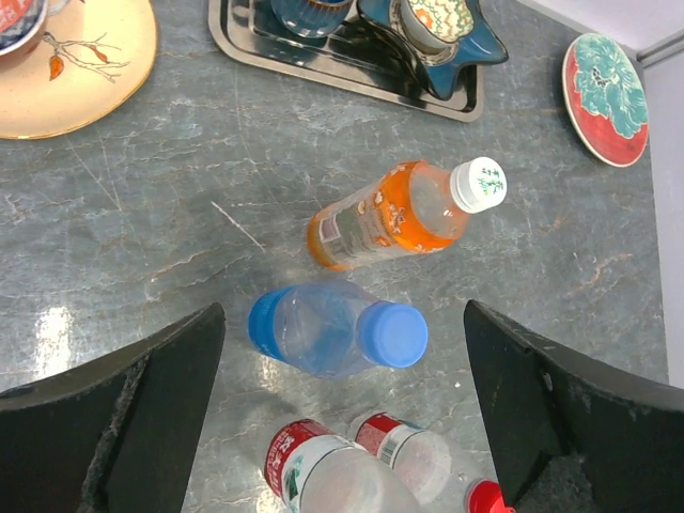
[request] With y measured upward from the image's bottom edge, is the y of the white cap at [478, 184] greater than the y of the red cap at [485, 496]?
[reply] yes
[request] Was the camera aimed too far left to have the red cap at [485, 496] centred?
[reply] yes
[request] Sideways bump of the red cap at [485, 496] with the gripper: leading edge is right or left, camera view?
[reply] right
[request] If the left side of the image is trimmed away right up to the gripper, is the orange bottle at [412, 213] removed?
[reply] no
